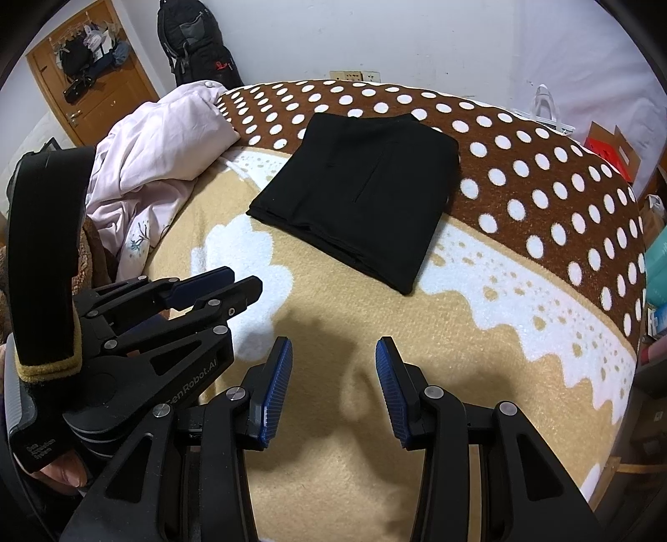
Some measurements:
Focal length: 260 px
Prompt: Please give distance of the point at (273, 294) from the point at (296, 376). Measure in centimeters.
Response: The point at (273, 294) and the point at (296, 376) sit about 9.1 centimetres from each other.

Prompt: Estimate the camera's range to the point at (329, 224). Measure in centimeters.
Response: The camera is separated from the point at (329, 224) by 25.6 centimetres.

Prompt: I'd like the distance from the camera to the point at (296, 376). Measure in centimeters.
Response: The camera depth at the point at (296, 376) is 22.0 centimetres.

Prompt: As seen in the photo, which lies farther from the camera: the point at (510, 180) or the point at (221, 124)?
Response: Comparing how far the point at (510, 180) and the point at (221, 124) are from the camera, the farther is the point at (221, 124).

